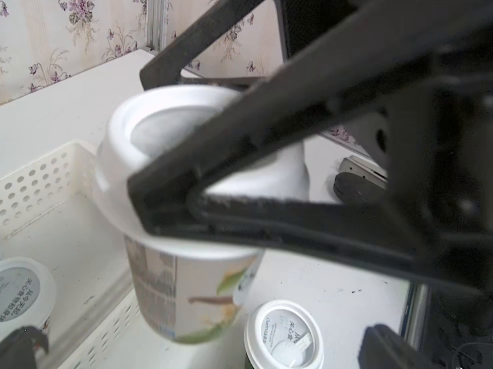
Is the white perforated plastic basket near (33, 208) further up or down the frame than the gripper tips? up
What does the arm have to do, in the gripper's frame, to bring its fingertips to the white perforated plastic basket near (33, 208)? left by 8.6 in, then down by 6.8 in, then forward by 11.7 in
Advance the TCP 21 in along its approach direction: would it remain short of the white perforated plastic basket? nope
